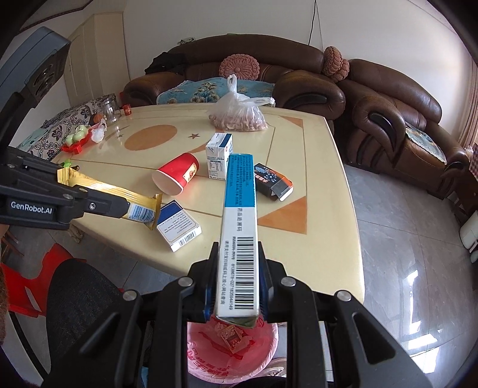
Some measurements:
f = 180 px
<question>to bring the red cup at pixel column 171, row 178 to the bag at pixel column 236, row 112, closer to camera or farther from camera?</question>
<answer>farther</answer>
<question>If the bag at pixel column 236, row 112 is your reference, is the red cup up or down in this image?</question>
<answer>down</answer>
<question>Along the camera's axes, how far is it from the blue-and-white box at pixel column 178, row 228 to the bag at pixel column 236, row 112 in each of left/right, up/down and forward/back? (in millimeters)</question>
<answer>right: 94, then up: 331, then forward: 255</answer>
